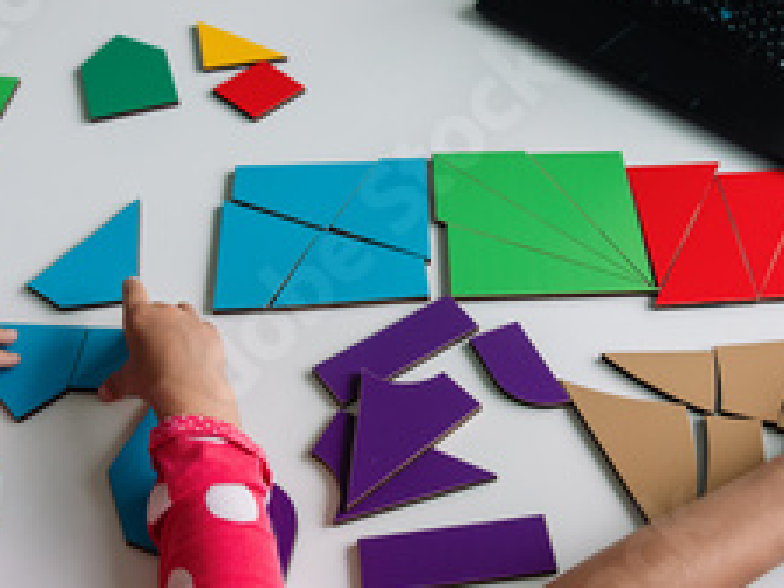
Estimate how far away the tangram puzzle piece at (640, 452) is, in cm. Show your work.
Endpoints: (570, 383), (656, 519)
True size ≈ 10.8 cm
Size in the image = √((656 − 570)² + (519 − 383)²) = 161 px
Focal length ≈ 1120 px
Depth = focal length × true size / size in the image = 1120 × 10.8 / 161 = 75.1 cm
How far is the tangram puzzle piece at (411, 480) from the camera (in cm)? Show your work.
Endpoints: (333, 519), (495, 475)
True size ≈ 11.0 cm
Size in the image = √((495 − 333)² + (519 − 475)²) = 168 px
Depth = focal length × true size / size in the image = 1120 × 11.0 / 168 = 73.3 cm
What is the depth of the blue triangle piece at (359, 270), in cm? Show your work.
Endpoints: (274, 298), (428, 289)
True size ≈ 11.9 cm
Size in the image = √((428 − 274)² + (298 − 289)²) = 154 px
Depth = focal length × true size / size in the image = 1120 × 11.9 / 154 = 86.5 cm
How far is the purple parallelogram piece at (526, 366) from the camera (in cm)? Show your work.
Endpoints: (490, 330), (546, 409)
True size ≈ 7.0 cm
Size in the image = √((546 − 490)² + (409 − 330)²) = 97 px
Depth = focal length × true size / size in the image = 1120 × 7.0 / 97 = 80.8 cm
